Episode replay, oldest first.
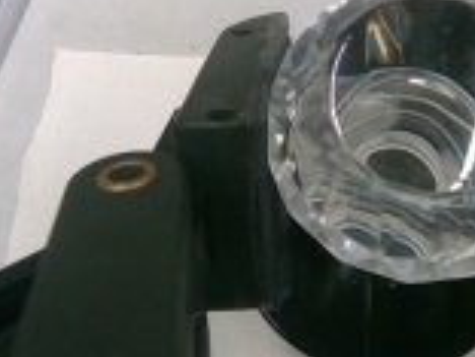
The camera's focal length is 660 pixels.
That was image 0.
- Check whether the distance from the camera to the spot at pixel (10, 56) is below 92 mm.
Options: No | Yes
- No
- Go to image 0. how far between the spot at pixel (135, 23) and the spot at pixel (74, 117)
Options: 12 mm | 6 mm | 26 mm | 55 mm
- 26 mm
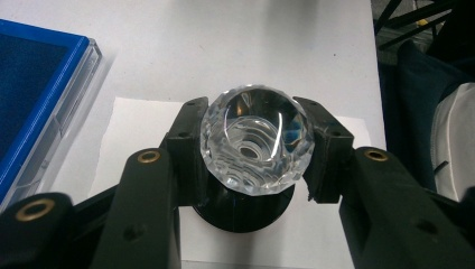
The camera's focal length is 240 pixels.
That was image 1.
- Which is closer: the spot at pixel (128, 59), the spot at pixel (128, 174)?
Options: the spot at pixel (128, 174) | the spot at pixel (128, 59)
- the spot at pixel (128, 174)
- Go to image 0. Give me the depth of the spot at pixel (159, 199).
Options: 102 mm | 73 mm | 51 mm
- 73 mm
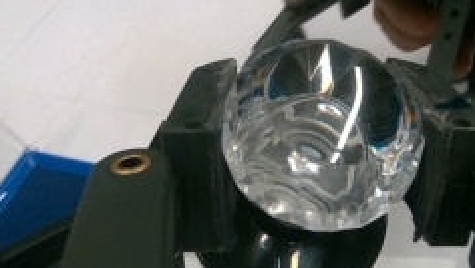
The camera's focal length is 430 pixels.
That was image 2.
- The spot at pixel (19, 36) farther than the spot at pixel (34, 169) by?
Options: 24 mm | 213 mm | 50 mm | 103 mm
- 103 mm
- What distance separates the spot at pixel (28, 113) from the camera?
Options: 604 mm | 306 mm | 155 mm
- 306 mm
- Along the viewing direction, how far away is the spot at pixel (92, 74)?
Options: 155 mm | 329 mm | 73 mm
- 329 mm
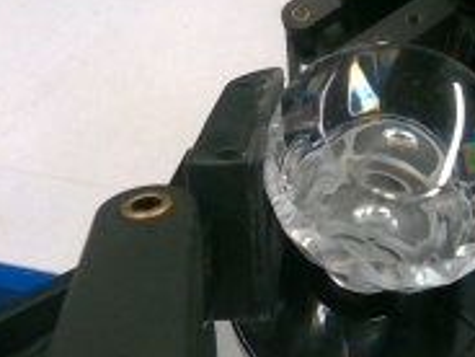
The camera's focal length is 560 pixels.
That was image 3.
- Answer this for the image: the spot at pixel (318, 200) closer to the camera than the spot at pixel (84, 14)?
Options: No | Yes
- Yes
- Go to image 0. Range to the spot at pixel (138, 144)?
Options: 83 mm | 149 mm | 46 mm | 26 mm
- 149 mm
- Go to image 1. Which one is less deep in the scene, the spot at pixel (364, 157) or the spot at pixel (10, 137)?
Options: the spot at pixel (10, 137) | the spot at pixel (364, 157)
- the spot at pixel (364, 157)
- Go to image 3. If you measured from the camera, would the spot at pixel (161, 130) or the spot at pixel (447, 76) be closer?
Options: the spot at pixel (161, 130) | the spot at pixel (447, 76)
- the spot at pixel (447, 76)
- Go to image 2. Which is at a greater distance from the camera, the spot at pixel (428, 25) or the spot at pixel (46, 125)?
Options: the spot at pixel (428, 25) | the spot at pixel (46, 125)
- the spot at pixel (46, 125)
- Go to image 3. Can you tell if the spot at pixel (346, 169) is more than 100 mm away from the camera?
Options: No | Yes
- No
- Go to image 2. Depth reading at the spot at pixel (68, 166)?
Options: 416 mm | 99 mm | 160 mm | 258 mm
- 258 mm
